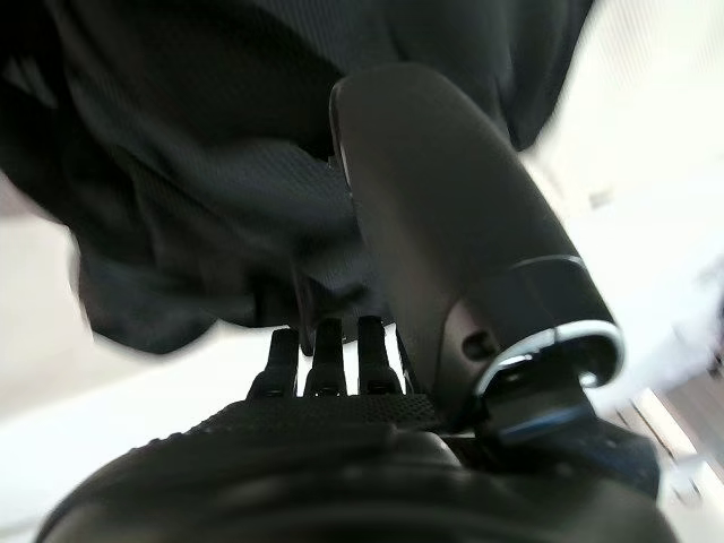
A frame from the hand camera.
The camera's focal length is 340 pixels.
Could you check if pixel column 577, row 458 is closer to the camera than 3 cm?
[A] No
[B] Yes
A
Given 10 cm, is pixel column 606, row 460 nearer the camera than that?
[A] No
[B] Yes
B
Checking: how far is pixel column 606, row 460 from pixel column 577, row 458? Answer in centimeters.
0.4 cm
